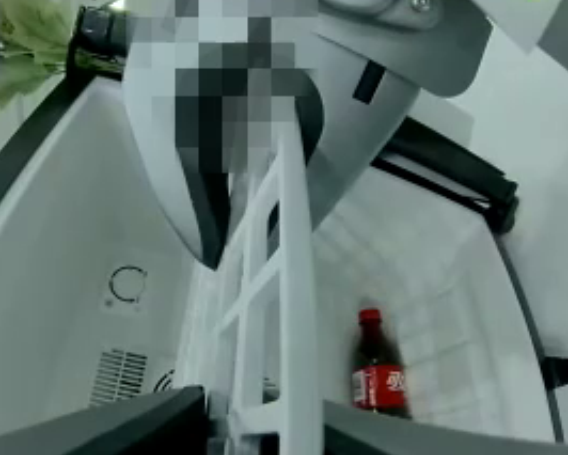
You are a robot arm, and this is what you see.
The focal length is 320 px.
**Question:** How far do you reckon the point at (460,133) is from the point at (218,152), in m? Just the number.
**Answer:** 0.342

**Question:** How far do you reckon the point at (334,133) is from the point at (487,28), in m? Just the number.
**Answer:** 0.059

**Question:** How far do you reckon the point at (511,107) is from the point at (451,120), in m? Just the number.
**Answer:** 0.129

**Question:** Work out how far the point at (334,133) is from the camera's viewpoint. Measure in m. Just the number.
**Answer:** 0.107

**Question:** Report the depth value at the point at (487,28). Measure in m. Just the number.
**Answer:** 0.083

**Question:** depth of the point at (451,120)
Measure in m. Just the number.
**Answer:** 0.345

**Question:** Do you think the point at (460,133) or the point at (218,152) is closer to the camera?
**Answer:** point at (218,152)

